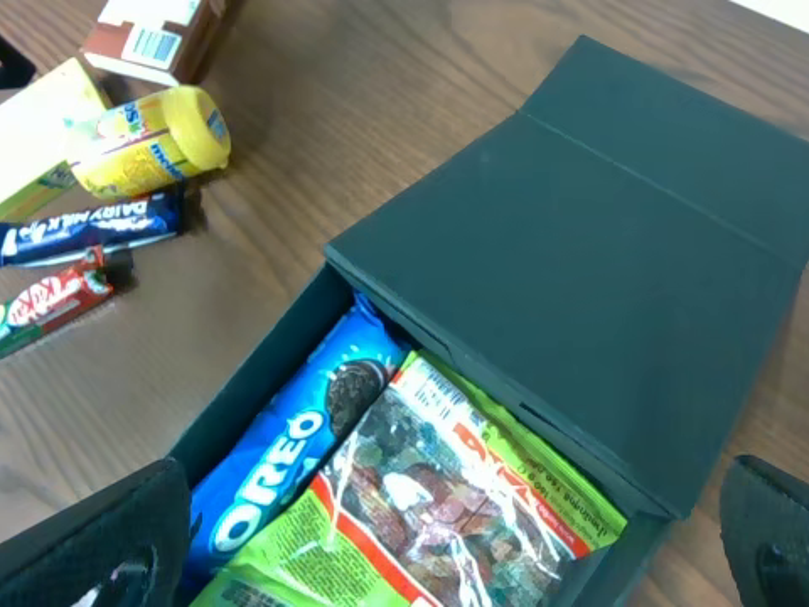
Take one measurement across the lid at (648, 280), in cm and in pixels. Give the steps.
True size: about 20.0 cm
Edges: (435, 171), (771, 343)
Size in the image = sqrt((771 - 435)^2 + (343 - 171)^2) = 377 px
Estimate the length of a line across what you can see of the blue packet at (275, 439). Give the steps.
True size: about 4.1 cm
Edges: (254, 422), (314, 471)
Size in the image = sqrt((314 - 254)^2 + (471 - 422)^2) = 77 px
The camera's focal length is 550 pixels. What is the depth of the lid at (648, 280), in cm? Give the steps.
Distance from the camera = focal length * true size / size in the image = 550 * 20.0 / 377 = 29.2 cm
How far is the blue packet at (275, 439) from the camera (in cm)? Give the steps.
Distance from the camera = focal length * true size / size in the image = 550 * 4.1 / 77 = 29.3 cm
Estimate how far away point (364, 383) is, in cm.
29.3
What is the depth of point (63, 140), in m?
0.39
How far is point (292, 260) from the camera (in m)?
0.36
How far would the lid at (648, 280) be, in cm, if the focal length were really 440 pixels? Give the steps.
Distance from the camera = focal length * true size / size in the image = 440 * 20.0 / 377 = 23.3 cm
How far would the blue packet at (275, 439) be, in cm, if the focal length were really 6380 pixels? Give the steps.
Distance from the camera = focal length * true size / size in the image = 6380 * 4.1 / 77 = 339.7 cm
